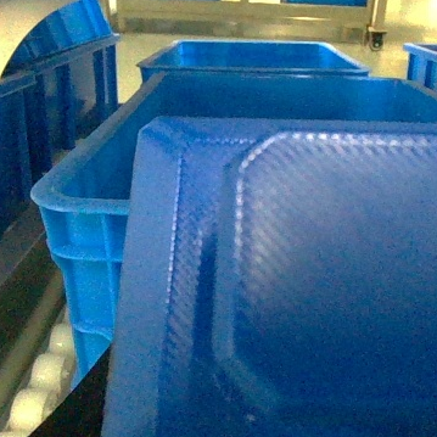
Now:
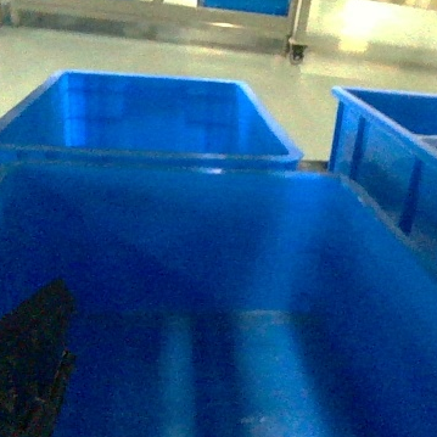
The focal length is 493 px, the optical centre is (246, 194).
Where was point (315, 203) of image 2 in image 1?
[383, 99]
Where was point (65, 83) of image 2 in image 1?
[181, 49]
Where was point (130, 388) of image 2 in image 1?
hidden
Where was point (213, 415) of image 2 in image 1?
hidden
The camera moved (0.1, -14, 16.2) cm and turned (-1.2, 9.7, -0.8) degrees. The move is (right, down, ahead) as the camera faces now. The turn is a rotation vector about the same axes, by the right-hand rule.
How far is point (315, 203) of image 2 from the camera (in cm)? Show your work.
Same point in image 1: (383, 99)
Lens distortion: small
With the camera's turn undone = (383, 99) rotated by (1.2, -9.7, 0.8) degrees = (298, 93)
Disparity in y = 93 - 203 = -110 px
Pixels from centre = 93 - 194 = -101 px
Depth = (focal length × move down - pixels from centre × move ahead) / disparity = (493 × (-14) - (-101) × 16.2) / (-110) = (-6902 - (-1636.2)) / (-110) = -5265.8 / (-110) = 47.9 cm
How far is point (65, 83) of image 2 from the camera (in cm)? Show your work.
Same point in image 1: (181, 49)
Lens distortion: small
With the camera's turn undone = (181, 49) rotated by (1.2, -9.7, 0.8) degrees = (95, 30)
Disparity in y = 30 - 83 = -53 px
Pixels from centre = 30 - 194 = -164 px
Depth = (focal length × move down - pixels from centre × move ahead) / disparity = (493 × (-14) - (-164) × 16.2) / (-53) = (-6902 - (-2656.8)) / (-53) = -4245.2 / (-53) = 80.1 cm
